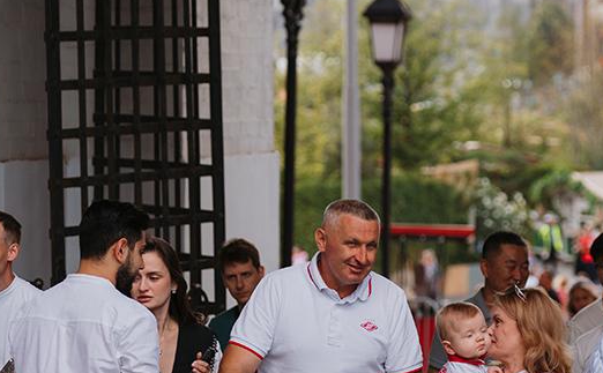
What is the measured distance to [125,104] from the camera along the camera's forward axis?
76.7ft

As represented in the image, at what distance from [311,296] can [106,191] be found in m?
9.45

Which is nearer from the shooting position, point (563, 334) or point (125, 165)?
point (563, 334)

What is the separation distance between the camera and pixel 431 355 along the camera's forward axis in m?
15.9

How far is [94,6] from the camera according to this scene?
2246 centimetres

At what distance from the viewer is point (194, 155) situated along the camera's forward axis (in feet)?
71.5

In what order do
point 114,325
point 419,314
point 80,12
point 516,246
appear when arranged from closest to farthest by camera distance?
point 114,325 → point 516,246 → point 80,12 → point 419,314

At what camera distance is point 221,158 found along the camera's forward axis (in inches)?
837

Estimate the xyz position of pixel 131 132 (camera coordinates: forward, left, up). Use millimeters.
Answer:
(21418, 953, 303)

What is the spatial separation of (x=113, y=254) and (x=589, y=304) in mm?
6421

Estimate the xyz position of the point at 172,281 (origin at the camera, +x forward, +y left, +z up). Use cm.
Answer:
(1424, 48, -35)

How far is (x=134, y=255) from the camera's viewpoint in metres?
14.0

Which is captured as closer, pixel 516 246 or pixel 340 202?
pixel 340 202

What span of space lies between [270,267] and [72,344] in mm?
17360

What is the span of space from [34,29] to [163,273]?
793 cm

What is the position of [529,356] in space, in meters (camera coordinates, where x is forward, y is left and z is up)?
(12.54, -0.75, -0.56)

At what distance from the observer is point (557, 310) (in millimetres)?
12643

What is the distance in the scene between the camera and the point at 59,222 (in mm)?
20147

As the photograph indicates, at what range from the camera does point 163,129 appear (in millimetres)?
21650

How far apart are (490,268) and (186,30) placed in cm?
481

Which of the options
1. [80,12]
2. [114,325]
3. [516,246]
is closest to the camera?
[114,325]

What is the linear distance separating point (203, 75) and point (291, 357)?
8.89 m

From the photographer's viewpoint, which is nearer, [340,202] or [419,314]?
[340,202]
